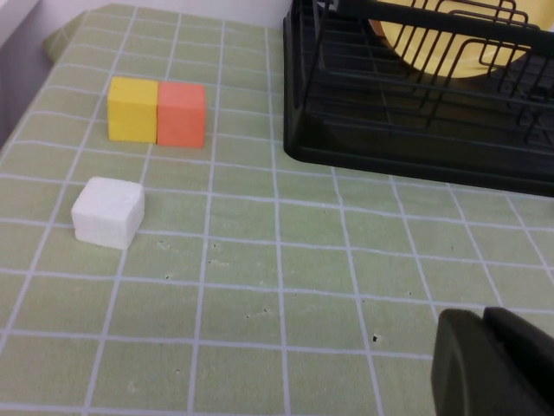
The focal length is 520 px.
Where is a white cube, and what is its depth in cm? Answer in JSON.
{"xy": [107, 212], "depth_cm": 31.8}
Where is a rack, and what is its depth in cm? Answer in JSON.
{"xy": [389, 155], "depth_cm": 42.5}
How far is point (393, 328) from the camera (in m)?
0.314
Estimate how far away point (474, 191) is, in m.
0.432
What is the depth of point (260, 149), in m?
0.436
